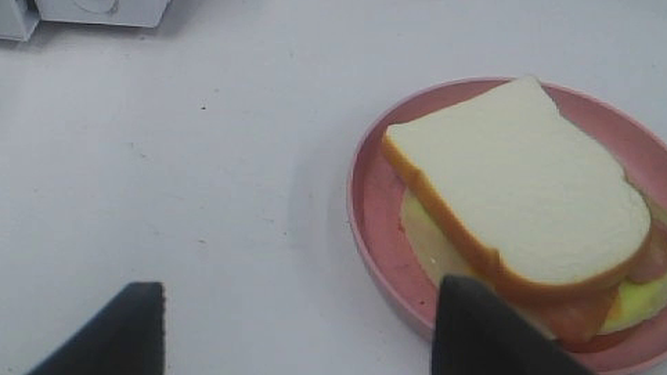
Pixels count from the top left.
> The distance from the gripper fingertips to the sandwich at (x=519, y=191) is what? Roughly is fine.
approx. 0.27 m
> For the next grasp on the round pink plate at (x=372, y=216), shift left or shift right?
right
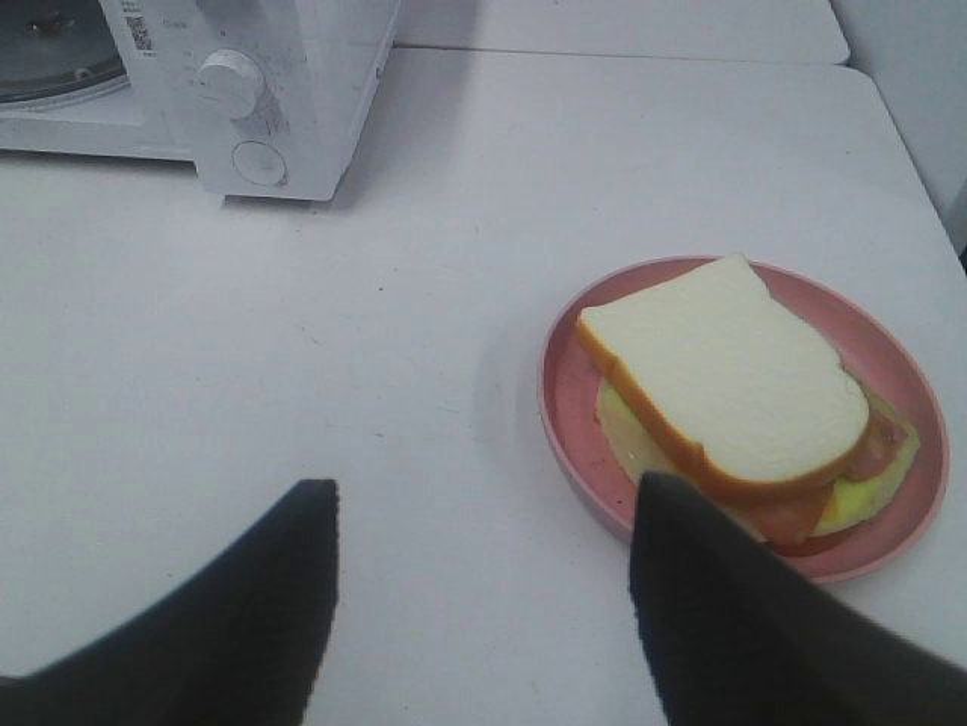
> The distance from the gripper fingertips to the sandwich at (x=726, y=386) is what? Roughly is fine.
approx. 0.27 m
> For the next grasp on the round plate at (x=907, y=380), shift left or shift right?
right
